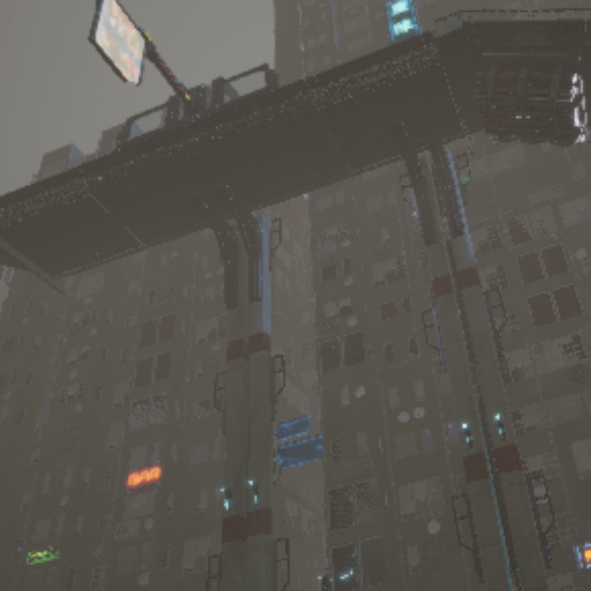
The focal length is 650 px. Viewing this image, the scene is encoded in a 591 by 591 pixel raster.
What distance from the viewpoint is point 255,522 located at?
26853 millimetres

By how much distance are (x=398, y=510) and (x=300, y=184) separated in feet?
56.5

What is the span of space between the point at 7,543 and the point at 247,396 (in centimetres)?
2122

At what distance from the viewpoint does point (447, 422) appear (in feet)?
108

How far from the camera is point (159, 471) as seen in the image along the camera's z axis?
38090 mm

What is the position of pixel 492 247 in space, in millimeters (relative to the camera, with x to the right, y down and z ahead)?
(11808, -2871, 38039)

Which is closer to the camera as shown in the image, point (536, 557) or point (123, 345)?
point (536, 557)

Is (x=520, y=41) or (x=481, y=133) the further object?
(x=481, y=133)

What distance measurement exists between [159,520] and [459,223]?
22343 mm

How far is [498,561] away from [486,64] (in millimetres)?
20605

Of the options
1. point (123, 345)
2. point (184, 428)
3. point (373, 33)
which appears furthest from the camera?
point (373, 33)

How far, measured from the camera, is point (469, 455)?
78.5 ft

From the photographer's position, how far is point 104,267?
2023 inches

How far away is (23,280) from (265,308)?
27.4 m

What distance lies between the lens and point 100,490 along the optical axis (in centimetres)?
4155

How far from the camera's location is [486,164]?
42.1 meters

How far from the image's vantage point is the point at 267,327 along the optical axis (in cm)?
3317

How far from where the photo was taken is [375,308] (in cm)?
3937

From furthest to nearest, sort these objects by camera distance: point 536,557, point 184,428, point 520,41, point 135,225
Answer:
point 184,428 → point 135,225 → point 520,41 → point 536,557

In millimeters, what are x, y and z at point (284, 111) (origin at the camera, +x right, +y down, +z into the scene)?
(-173, -8251, 31867)

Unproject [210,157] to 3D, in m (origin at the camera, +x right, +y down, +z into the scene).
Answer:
(-3.62, -6.34, 33.70)

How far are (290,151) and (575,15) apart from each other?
557 inches
